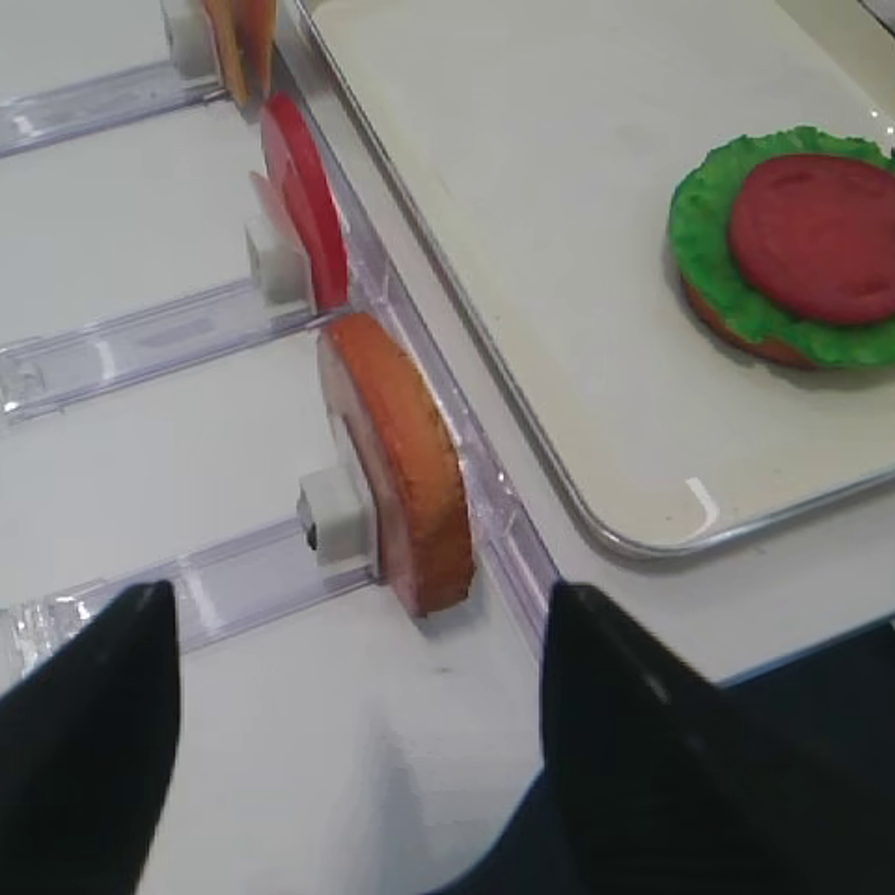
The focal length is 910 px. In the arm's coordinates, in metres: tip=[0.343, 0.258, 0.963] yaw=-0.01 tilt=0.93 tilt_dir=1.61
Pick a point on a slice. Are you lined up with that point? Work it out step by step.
Slice: at (375, 390)
Spot straight below the gripper: (401, 823)
Gap right in the picture ~ -0.001 m
Gap up in the picture ~ 0.097 m
Picture right, in the arm's axes = (cos(yaw), sin(yaw)) = (cos(-0.01), sin(-0.01)) = (1.000, -0.010)
Picture up, in the arm's axes = (-sin(yaw), cos(yaw)) = (0.010, 1.000)
Move = gap right * picture right + gap up * picture up = -0.001 * (1.000, -0.010) + 0.097 * (0.010, 1.000) = (0.000, 0.097) m
New position = tip + move = (0.343, 0.258) + (0.000, 0.097) = (0.343, 0.355) m
Distance to move = sqrt(0.000**2 + 0.097**2) = 0.097 m
Lined up (within 0.02 m)? 0.097 >= 0.02, so no
